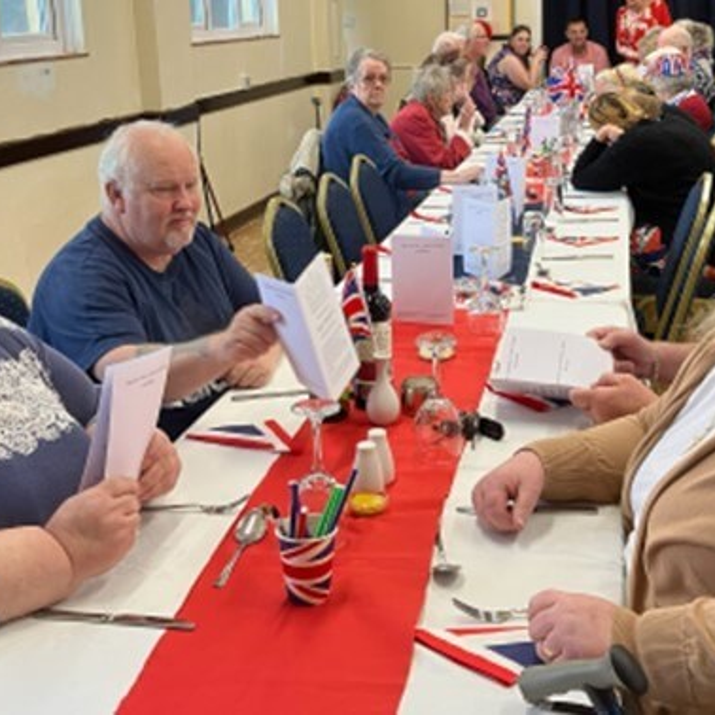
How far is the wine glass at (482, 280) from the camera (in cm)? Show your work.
Opposite edges: (477, 246), (486, 314)
Real span ≈ 17.9 cm
Span in pixels = √((486 − 477)² + (314 − 246)²) = 69 px
Focal length ≈ 1170 px
Distance = focal length × real span / span in pixels = 1170 × 17.9 / 69 = 303.5 cm
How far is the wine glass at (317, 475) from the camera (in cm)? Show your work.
Opposite edges: (315, 398), (314, 515)
Real span ≈ 18.4 cm
Span in pixels = √((315 − 314)² + (515 − 398)²) = 117 px
Distance = focal length × real span / span in pixels = 1170 × 18.4 / 117 = 184.0 cm
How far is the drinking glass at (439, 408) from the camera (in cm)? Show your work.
Opposite edges: (431, 331), (442, 461)
Real span ≈ 22.8 cm
Span in pixels = √((442 − 431)² + (461 − 331)²) = 130 px
Distance = focal length × real span / span in pixels = 1170 × 22.8 / 130 = 205.2 cm
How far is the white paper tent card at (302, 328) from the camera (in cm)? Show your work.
Opposite edges: (296, 279), (337, 400)
Real span ≈ 20.6 cm
Span in pixels = √((337 − 296)² + (400 − 279)²) = 128 px
Distance = focal length × real span / span in pixels = 1170 × 20.6 / 128 = 188.3 cm
